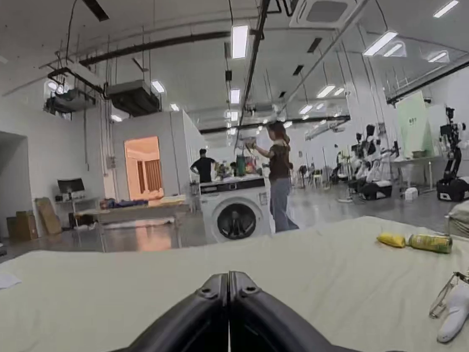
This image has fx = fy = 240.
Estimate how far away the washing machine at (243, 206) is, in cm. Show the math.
Real size ≈ 59.3 cm
Edges: (202, 212), (268, 204)
Apparent size = √((268 - 202)² + (212 - 204)²) = 66 px
Distance = focal length · real size / apparent size = 240 · 59.3 / 66 = 215.6 cm
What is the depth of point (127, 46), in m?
6.175
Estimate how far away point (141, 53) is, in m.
6.937
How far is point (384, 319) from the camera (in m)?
0.358
